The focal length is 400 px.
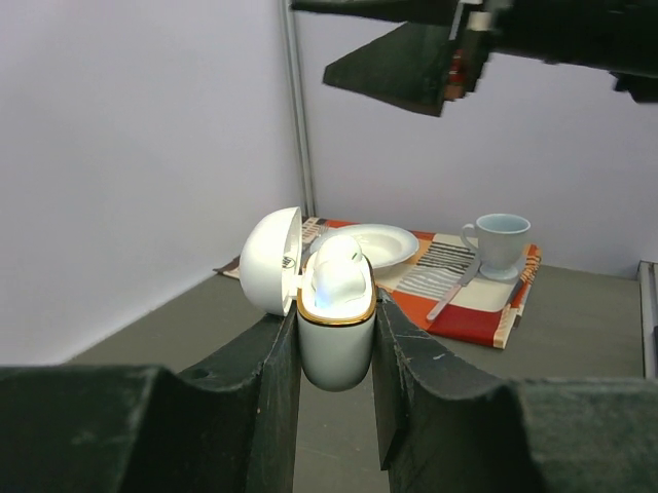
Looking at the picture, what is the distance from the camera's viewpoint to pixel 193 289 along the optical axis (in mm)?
763

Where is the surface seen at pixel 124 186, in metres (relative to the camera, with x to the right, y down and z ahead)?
(-0.347, -0.101, 0.661)

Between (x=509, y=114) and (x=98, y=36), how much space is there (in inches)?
27.18

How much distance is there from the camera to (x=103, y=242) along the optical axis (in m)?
0.645

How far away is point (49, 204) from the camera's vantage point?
573 mm

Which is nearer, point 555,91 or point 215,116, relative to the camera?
point 555,91

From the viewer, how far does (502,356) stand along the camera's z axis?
0.531 metres

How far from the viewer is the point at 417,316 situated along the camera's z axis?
619 millimetres

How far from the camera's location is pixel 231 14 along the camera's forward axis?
30.83 inches

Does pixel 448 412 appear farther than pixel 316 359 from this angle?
No

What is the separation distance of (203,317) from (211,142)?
0.348 metres

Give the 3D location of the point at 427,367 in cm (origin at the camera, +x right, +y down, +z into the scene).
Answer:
(1.8, 2.3, 7.8)

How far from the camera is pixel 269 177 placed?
0.945m

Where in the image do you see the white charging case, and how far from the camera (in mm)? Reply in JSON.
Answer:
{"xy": [334, 357], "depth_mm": 110}

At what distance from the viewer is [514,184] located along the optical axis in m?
0.770

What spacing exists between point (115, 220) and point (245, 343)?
660mm

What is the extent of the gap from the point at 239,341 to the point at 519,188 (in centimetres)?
78.3

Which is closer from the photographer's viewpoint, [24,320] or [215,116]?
[24,320]
